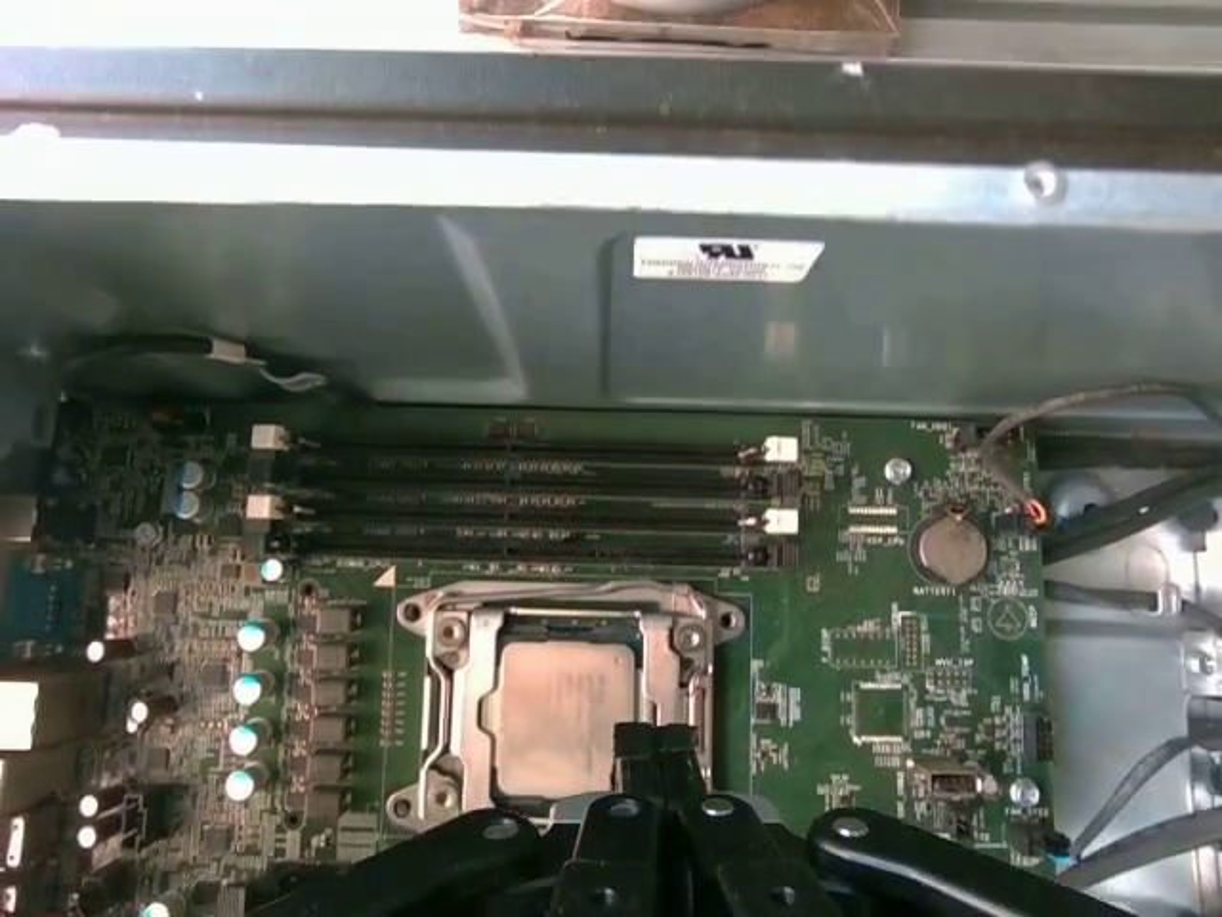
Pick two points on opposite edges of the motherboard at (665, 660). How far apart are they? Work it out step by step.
Real span ≈ 27.8 cm
Edges: (88, 660), (1043, 660)
Span in pixels = 1043 - 88 = 955 px
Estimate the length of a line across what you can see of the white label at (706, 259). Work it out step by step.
Real span ≈ 3.0 cm
Edges: (634, 257), (813, 263)
Span in pixels = sqrt((813 - 634)^2 + (263 - 257)^2) = 179 px
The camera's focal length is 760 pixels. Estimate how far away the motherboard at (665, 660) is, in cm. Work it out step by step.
Depth = focal length * real span / span in pixels = 760 * 27.8 / 955 = 22.1 cm
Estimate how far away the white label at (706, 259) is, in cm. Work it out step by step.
Depth = focal length * real span / span in pixels = 760 * 3.0 / 179 = 12.7 cm
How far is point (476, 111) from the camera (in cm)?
8.6
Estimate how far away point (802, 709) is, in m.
0.22
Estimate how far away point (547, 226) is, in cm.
11.5
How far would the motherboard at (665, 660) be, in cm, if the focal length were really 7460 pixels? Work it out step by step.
Depth = focal length * real span / span in pixels = 7460 * 27.8 / 955 = 217.2 cm
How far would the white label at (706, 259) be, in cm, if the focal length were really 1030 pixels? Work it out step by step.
Depth = focal length * real span / span in pixels = 1030 * 3.0 / 179 = 17.3 cm
